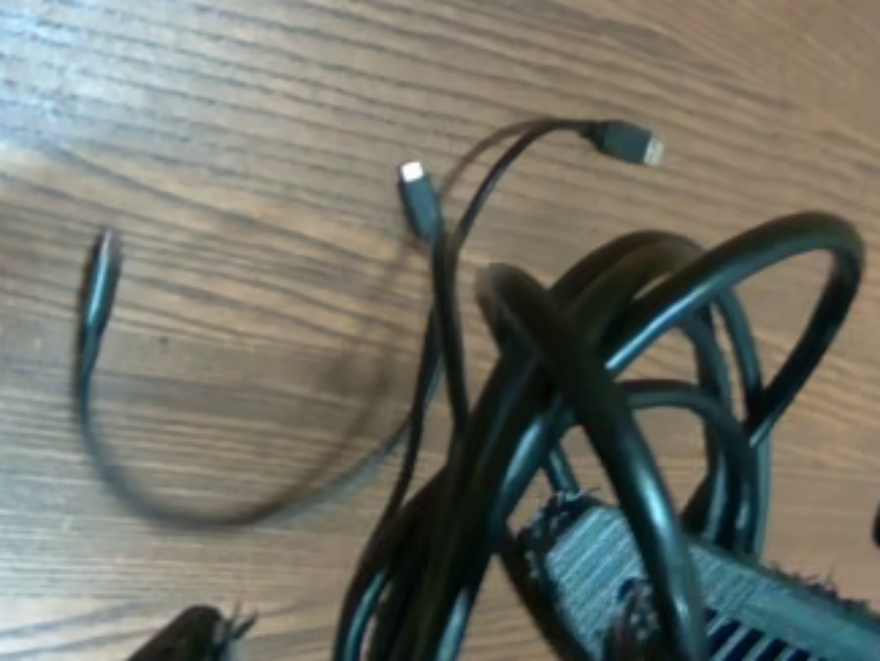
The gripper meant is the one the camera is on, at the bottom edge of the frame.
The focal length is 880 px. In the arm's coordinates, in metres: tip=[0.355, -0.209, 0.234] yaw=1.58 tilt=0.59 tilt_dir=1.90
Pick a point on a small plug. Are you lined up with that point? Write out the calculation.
Small plug: pixel (624, 139)
Where the gripper would land: (35, 278)
Offset right in the picture ≈ 0.256 m
Offset up in the picture ≈ 0.041 m
Picture right, in the arm's axes = (cos(yaw), sin(yaw)) = (cos(1.58), sin(1.58)) = (-0.009, 1.000)
Picture up, in the arm's axes = (-sin(yaw), cos(yaw)) = (-1.000, -0.009)
Move = offset right × picture right + offset up × picture up = 0.256 × (-0.009, 1.000) + 0.041 × (-1.000, -0.009) = (-0.043, 0.256) m
Target = tip + move = (0.355, -0.209) + (-0.043, 0.256) = (0.312, 0.047) m
Distance to move = √((-0.043)² + 0.256²) = 0.260 m
Lined up (within 0.02 m)? 0.260 ≥ 0.02, so no
